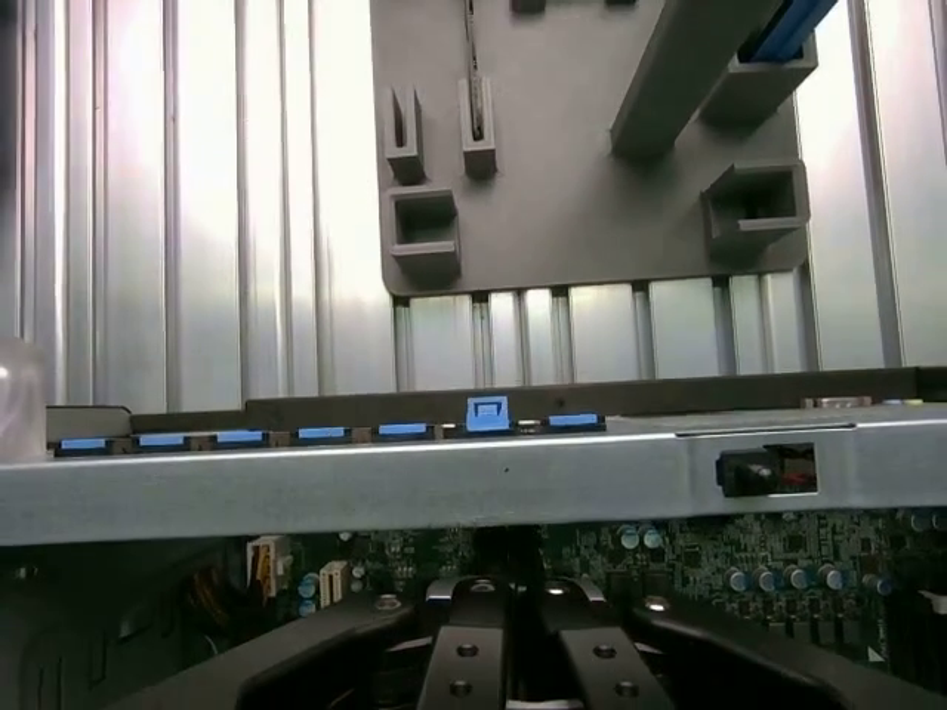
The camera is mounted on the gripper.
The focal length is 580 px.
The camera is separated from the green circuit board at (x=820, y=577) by twenty-five centimetres.
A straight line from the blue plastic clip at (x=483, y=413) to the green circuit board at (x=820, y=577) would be twenty centimetres long.
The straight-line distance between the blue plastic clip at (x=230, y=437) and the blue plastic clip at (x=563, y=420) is eight centimetres.
